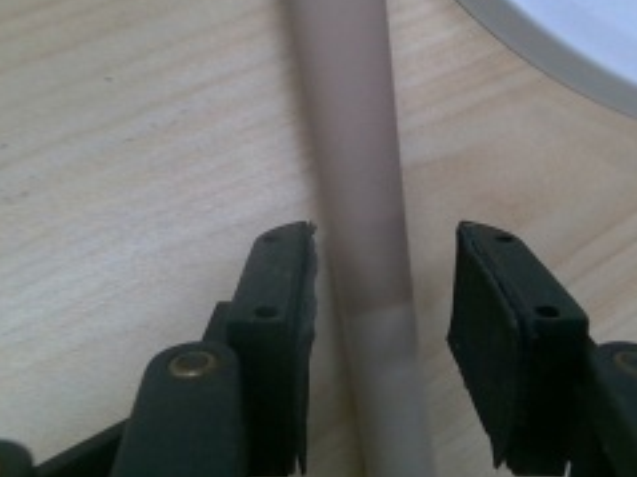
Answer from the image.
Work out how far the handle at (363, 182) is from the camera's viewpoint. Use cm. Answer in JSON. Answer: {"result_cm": 10.5}
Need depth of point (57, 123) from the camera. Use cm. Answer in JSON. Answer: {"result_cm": 12.4}
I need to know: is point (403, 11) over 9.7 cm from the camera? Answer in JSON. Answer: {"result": true}
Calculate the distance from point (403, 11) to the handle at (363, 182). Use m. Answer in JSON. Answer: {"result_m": 0.056}
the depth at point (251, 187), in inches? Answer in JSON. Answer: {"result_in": 5.0}
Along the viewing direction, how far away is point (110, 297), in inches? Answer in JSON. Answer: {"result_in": 4.8}
